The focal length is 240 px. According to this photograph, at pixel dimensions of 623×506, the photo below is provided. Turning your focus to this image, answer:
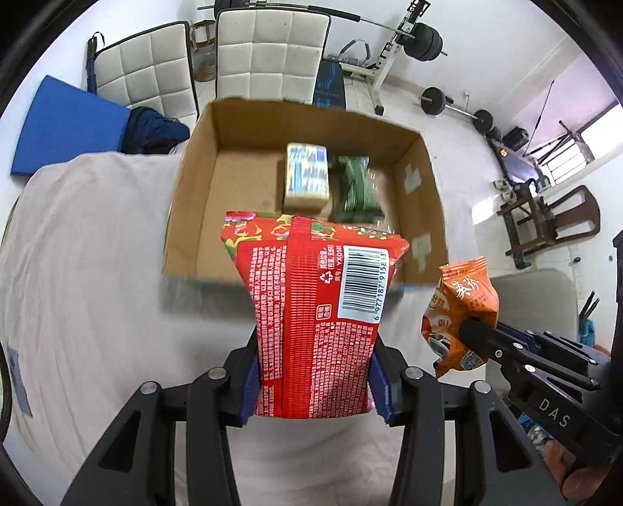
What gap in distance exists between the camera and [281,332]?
0.290 ft

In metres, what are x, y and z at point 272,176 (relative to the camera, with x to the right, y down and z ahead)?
(-0.063, -0.139, 0.353)

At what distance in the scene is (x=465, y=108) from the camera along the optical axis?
171.4 cm

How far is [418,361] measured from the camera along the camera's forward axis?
1.121 ft

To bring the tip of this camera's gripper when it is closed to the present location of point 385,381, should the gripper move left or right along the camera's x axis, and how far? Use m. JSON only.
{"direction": "right", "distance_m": 0.026}

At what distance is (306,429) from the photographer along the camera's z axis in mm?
285

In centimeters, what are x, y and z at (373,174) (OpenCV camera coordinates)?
(10.4, -15.5, 38.1)

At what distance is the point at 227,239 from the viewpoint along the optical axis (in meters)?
0.093

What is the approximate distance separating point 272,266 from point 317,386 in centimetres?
5.4

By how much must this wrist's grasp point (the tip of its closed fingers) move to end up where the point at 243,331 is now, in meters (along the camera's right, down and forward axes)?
(-0.091, 0.053, 0.170)

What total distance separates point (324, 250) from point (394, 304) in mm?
300

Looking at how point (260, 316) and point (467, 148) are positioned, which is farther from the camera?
point (467, 148)

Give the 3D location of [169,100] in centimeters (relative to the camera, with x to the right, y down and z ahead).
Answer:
(-51.3, -58.8, 58.8)

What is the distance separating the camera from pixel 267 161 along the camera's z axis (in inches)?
14.00

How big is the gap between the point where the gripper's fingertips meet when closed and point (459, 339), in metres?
0.099

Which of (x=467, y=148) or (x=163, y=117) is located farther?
(x=467, y=148)

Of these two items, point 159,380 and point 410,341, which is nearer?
point 159,380

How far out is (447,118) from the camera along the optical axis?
1706mm

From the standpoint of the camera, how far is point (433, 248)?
11.02 inches

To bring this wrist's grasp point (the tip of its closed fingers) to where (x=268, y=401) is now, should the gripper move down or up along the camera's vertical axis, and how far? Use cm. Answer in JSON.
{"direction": "down", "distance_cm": 2.5}

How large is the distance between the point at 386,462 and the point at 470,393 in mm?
373

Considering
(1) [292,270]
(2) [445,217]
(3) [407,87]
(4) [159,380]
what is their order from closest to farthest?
(1) [292,270]
(4) [159,380]
(2) [445,217]
(3) [407,87]

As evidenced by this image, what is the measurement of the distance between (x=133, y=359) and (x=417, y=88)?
2.564 m

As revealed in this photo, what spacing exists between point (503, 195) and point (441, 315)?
2302 mm

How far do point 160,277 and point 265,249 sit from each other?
28.2 cm

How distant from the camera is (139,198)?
0.300 m

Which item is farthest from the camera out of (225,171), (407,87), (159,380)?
(407,87)
